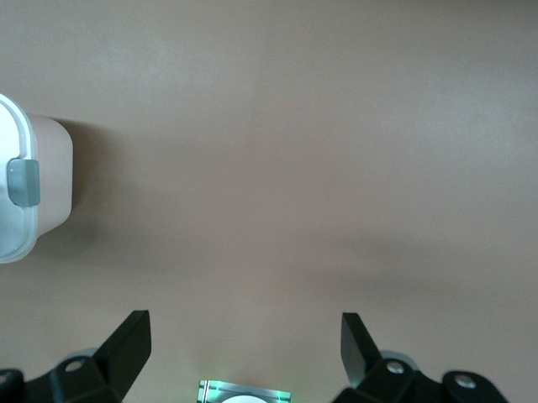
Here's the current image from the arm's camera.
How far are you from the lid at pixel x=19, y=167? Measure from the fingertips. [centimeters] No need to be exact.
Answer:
~43 centimetres.
